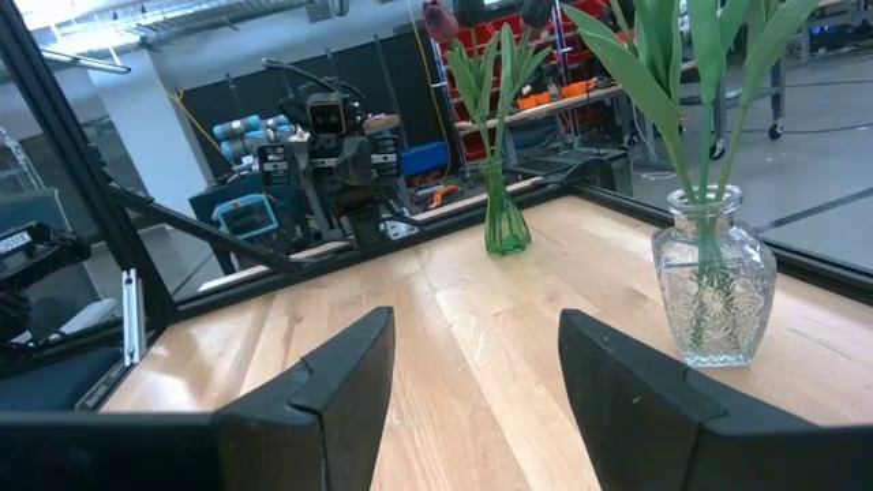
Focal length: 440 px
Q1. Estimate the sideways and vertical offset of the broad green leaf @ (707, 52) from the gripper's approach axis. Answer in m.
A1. right: 0.158 m and up: 0.074 m

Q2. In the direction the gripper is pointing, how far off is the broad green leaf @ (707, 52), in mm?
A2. about 206 mm

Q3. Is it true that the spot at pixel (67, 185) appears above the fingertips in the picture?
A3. yes

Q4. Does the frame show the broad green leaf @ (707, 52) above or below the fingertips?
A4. above

